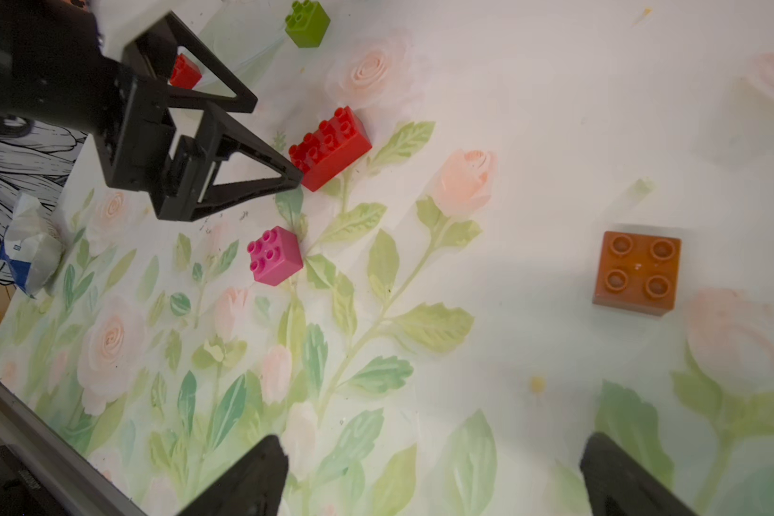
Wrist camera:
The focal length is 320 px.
Hey, is the magenta-pink brick at column 276, row 256 more than 5 inches away from the gripper's fingertips if you measure in a straight line?
[A] Yes
[B] No
Answer:
[A] Yes
versus the magenta-pink brick at column 276, row 256, is the orange-brown brick at column 641, row 258 farther or closer in camera depth?
[A] closer
[B] farther
Answer:
[A] closer
In the photo, is the lime-green brick at column 307, row 22 right or left of the orange-brown brick at column 641, row 258?
[A] right
[B] left
Answer:
[B] left
Seen from the camera, does the lime-green brick at column 307, row 22 have to move closer or farther to get over to the orange-brown brick at column 641, row 258?
[A] farther
[B] closer
Answer:
[B] closer
In screen terms, is the lime-green brick at column 307, row 22 up or down from the magenta-pink brick at column 276, row 256?
[A] up
[B] down
Answer:
[A] up
Relative to the orange-brown brick at column 641, row 258, is the lime-green brick at column 307, row 22 up or down in the image?
[A] up
[B] down
Answer:
[A] up
